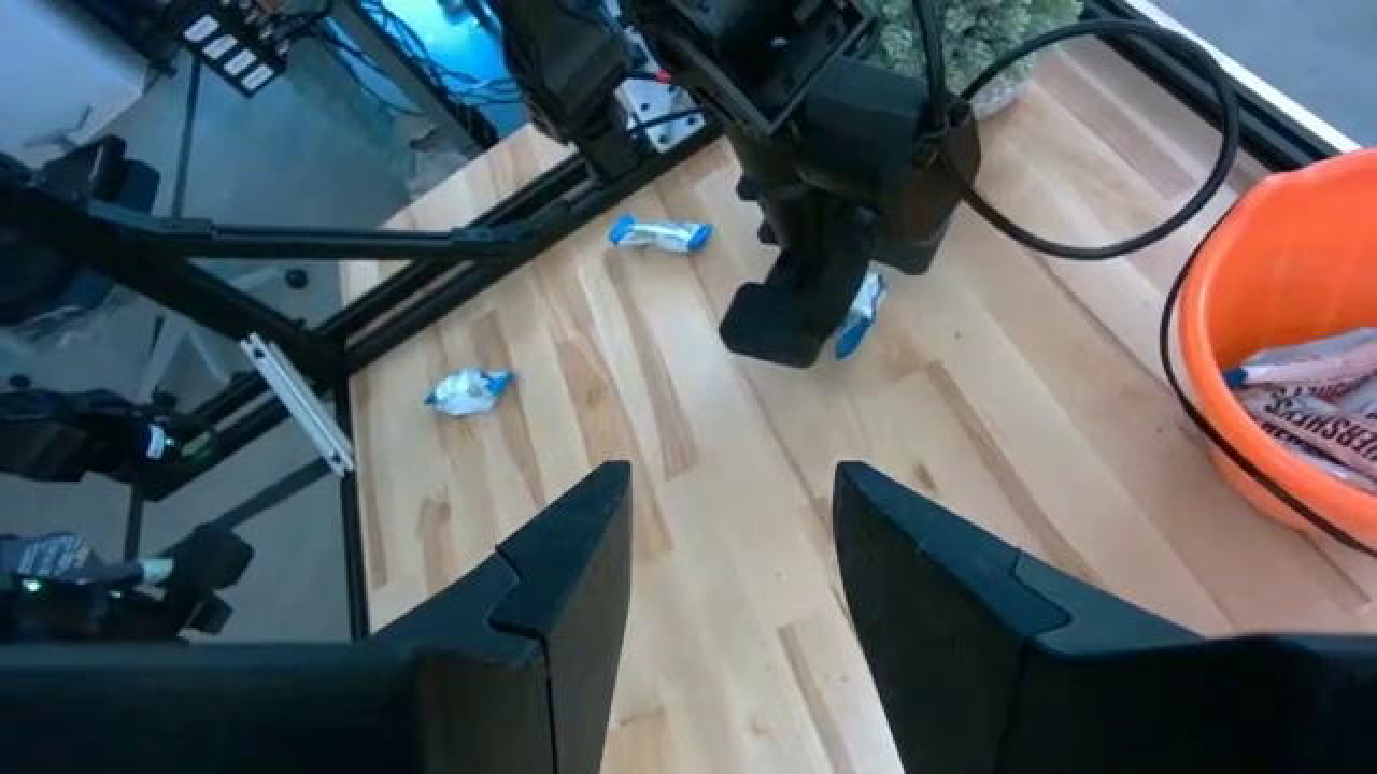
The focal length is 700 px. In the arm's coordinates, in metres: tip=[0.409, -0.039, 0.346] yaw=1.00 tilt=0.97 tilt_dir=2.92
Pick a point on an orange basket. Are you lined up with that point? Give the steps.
Orange basket: at (1279, 291)
Going straight down, the gripper lands at: (990, 708)
Gap right in the image ≈ 0.176 m
Gap up in the image ≈ 0.171 m
Image right, in the arm's axes = (cos(yaw), sin(yaw)) = (cos(1.00), sin(1.00)) = (0.540, 0.841)
Image up, in the arm's axes = (-sin(yaw), cos(yaw)) = (-0.841, 0.540)
Move = gap right × image right + gap up × image up = 0.176 × (0.540, 0.841) + 0.171 × (-0.841, 0.540) = (-0.049, 0.240) m
Goal = tip + move = (0.409, -0.039) + (-0.049, 0.240) = (0.360, 0.201) m
Distance to move = √((-0.049)² + 0.240²) = 0.245 m
Lined up (within 0.02 m)? 0.245 ≥ 0.02, so no
